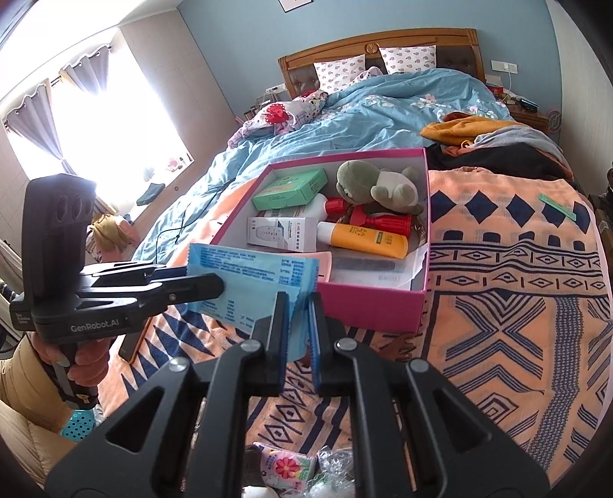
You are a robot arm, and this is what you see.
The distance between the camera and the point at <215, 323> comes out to 349 mm.
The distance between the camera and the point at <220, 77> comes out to 2235 mm.
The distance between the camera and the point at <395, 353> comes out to 226 mm.
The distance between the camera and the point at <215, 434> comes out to 40 mm.
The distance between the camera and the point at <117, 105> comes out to 1515 mm.
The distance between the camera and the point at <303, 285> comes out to 134 mm.
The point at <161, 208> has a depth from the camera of 2029 mm.
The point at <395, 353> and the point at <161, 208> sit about 2343 mm from each other.
